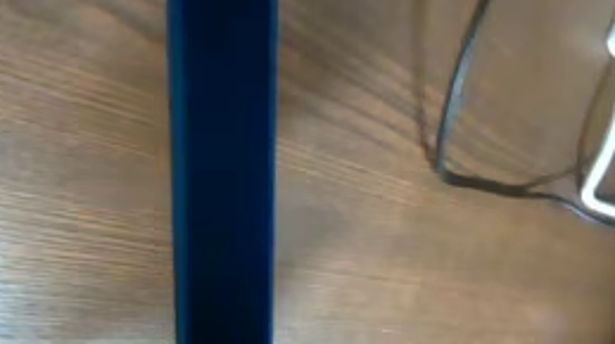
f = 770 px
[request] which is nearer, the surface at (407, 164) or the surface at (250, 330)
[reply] surface at (250, 330)
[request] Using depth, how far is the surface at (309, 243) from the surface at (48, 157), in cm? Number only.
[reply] 15.5
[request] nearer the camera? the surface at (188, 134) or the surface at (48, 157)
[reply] surface at (188, 134)
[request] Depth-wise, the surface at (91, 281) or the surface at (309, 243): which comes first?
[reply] surface at (91, 281)
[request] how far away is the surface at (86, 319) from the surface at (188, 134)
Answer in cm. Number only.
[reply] 23.6
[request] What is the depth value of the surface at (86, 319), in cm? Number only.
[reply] 28.1
